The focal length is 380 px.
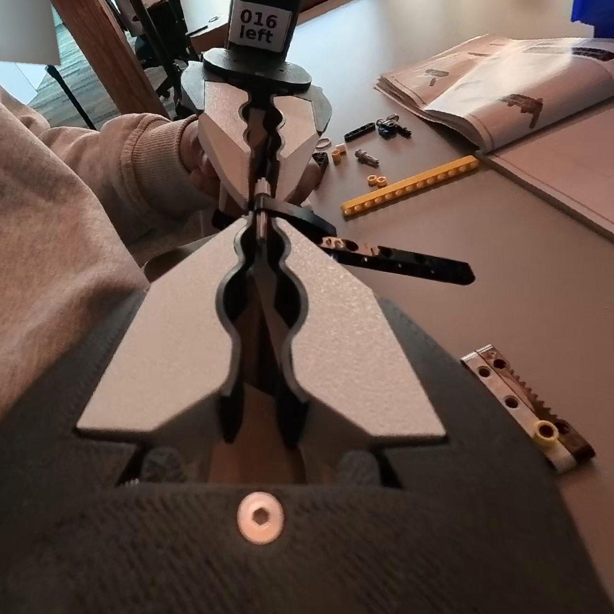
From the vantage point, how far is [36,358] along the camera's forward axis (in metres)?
0.181

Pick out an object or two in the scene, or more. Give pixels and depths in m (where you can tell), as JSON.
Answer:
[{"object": "white beam", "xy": [517, 411]}, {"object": "open booklet", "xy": [513, 88], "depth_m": 0.294}, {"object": "long black beam assembly", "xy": [400, 261], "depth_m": 0.169}, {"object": "yellow beam", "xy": [410, 184], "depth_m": 0.284}]

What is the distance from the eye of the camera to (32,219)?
0.740ft

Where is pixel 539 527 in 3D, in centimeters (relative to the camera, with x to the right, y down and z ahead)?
(3.1, 2.9, 6.2)

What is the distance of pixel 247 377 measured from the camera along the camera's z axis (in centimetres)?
23.5

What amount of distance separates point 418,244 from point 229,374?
212 millimetres

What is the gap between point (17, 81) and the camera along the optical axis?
3075 mm

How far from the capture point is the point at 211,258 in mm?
103

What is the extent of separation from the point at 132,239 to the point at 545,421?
34.5 cm

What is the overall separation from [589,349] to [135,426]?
0.207 metres

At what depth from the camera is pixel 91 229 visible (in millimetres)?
238

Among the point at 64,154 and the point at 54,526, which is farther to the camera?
the point at 64,154

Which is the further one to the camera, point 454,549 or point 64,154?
point 64,154

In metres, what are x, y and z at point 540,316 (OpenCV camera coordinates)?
(0.117, 0.002, 0.213)

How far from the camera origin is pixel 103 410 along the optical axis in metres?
0.067

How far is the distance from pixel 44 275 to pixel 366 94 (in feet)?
1.171

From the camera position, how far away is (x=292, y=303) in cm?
10.3
